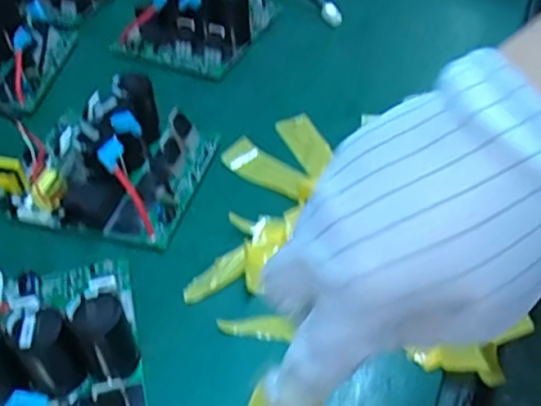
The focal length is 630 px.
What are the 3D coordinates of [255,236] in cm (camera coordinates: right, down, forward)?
(-1.0, 2.3, 43.0)

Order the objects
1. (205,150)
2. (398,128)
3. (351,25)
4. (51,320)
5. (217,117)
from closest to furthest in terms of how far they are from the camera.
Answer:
(398,128)
(51,320)
(205,150)
(217,117)
(351,25)

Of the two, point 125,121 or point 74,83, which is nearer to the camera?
point 125,121

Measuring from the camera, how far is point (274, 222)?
0.44m

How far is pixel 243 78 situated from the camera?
583 mm

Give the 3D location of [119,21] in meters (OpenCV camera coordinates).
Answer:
(-0.159, -0.190, 0.665)

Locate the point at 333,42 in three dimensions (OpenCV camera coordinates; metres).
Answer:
(0.062, -0.158, 0.618)

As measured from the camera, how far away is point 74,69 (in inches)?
23.20

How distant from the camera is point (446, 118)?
199 millimetres

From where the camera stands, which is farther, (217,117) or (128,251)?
(217,117)

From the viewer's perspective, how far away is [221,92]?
22.38 inches

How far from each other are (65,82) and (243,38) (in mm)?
169

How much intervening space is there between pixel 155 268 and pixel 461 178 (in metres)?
0.28

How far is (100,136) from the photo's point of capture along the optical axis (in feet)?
1.43

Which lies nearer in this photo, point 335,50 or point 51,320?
point 51,320

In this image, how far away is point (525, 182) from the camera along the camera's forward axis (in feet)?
0.59

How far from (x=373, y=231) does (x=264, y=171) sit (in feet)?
0.94

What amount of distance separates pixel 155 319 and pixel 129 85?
190 millimetres

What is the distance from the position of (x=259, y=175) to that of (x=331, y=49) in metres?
0.20

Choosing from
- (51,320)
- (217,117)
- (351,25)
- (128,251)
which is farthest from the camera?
(351,25)

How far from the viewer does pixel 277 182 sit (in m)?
0.47

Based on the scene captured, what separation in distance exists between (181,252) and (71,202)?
8.3 centimetres

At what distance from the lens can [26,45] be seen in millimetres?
568
